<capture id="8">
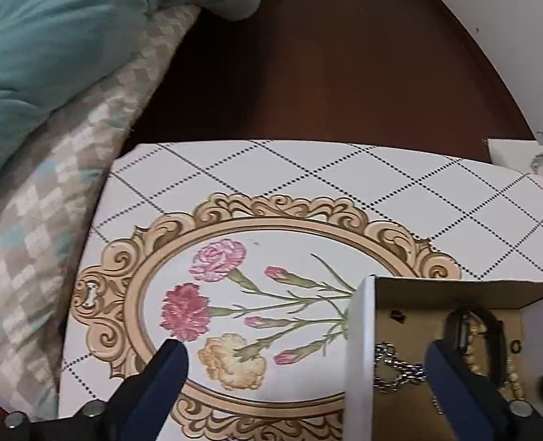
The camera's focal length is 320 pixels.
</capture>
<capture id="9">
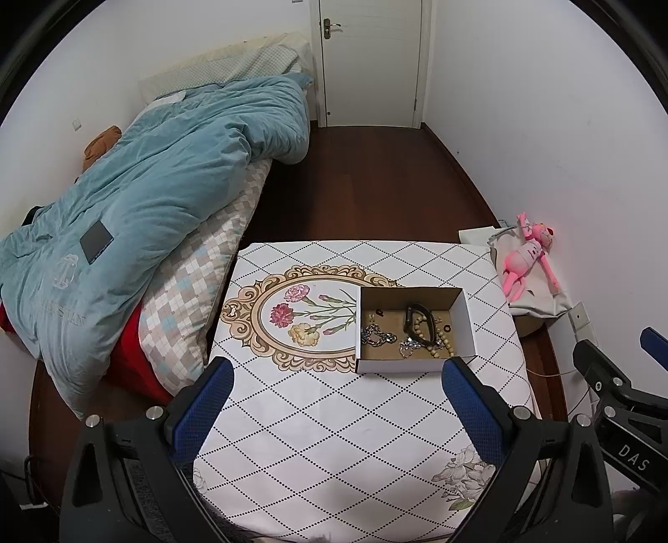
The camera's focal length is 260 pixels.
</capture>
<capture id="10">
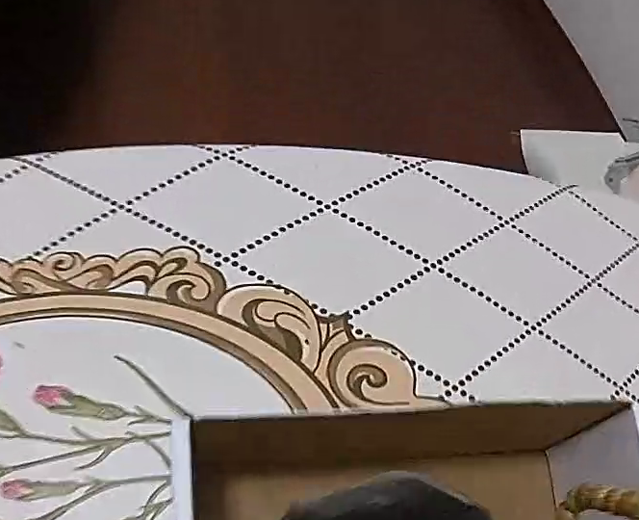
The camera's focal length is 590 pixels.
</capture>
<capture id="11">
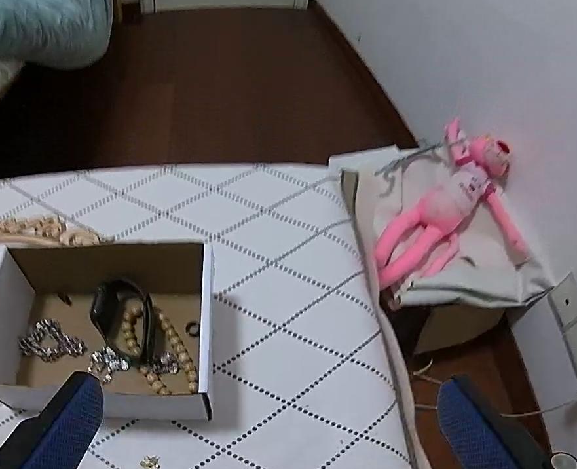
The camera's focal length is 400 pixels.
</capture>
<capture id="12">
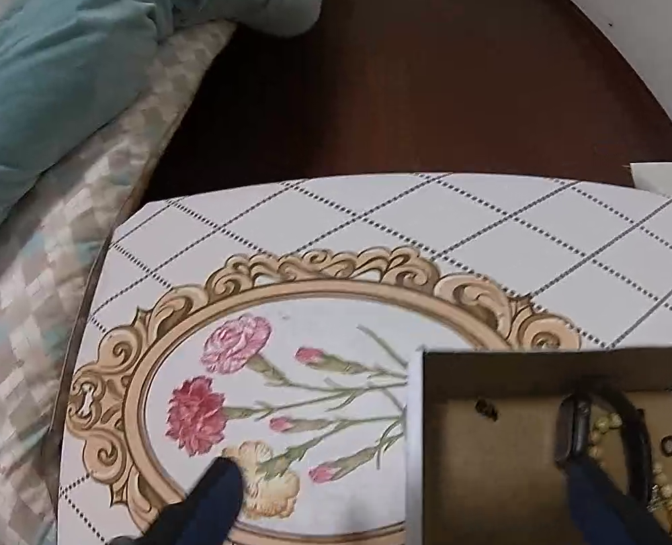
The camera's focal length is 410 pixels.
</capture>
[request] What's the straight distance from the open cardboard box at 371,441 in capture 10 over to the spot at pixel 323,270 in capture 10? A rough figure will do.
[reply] About 10 cm.
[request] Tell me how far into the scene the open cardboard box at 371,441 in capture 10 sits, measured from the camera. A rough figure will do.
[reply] The camera is 22 cm from the open cardboard box at 371,441 in capture 10.
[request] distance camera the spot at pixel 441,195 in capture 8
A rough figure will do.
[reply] Estimated at 28 cm.
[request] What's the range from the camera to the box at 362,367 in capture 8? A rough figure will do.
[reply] Looks like 16 cm.
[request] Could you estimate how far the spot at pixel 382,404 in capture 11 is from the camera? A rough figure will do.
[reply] Somewhere near 30 cm.
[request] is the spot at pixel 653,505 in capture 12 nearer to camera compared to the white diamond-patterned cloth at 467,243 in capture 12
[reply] Yes.
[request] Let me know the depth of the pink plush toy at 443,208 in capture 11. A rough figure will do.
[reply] 75 cm or so.
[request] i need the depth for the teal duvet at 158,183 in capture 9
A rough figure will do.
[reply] That's 41 cm.
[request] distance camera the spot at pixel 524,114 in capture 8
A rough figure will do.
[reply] Maybe 84 cm.
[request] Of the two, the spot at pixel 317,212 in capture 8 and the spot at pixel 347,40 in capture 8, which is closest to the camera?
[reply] That's the spot at pixel 317,212 in capture 8.
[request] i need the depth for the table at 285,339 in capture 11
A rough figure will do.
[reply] It's 33 cm away.
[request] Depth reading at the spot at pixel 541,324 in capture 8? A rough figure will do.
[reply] I'd say 18 cm.
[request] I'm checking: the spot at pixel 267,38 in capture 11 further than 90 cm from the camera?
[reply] Yes.
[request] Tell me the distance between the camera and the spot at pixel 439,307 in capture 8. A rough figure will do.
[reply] About 22 cm from the camera.
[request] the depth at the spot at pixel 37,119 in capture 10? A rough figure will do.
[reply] Approximately 88 cm.
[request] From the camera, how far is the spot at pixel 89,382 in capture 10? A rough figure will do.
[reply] The spot at pixel 89,382 in capture 10 sits about 24 cm away.
